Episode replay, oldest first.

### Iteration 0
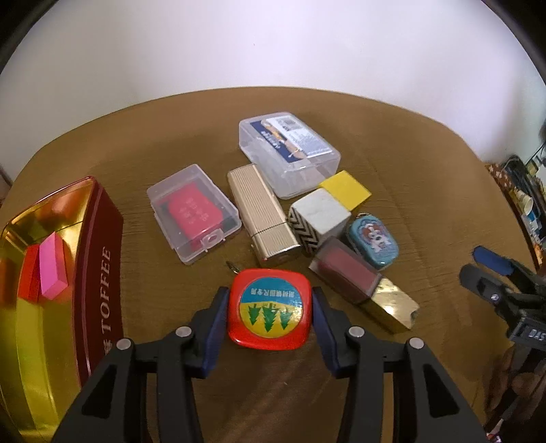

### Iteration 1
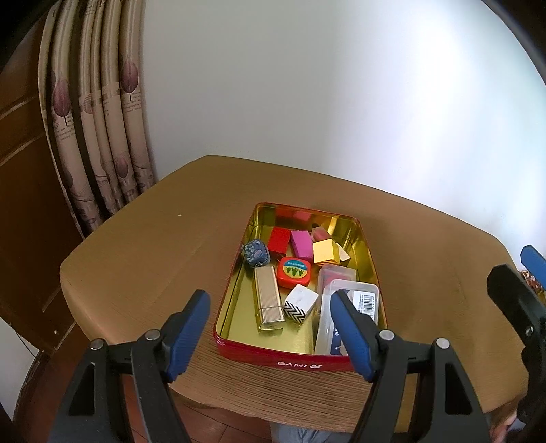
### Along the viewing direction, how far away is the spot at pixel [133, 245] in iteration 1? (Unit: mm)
347 mm.

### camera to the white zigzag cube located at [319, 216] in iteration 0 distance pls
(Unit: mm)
139 mm.

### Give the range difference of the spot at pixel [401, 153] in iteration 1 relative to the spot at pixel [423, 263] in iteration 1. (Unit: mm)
132 mm.

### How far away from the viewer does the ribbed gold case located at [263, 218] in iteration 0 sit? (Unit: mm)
147 mm.

